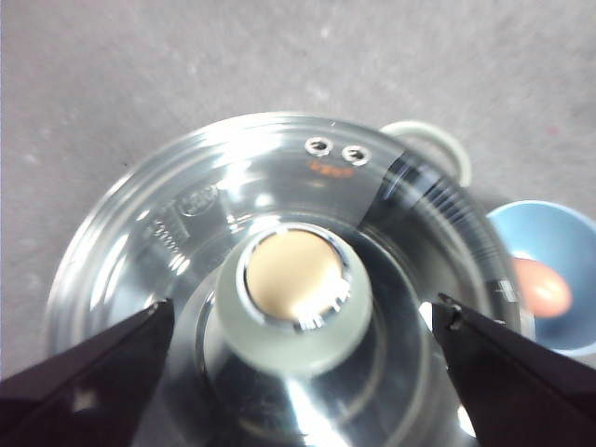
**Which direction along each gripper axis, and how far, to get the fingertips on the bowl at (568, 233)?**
Go 21.1cm to the right, 5.4cm down and 20.1cm forward.

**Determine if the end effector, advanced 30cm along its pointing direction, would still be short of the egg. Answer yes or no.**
No.

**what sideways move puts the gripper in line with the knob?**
Just about 0.4cm to the left.

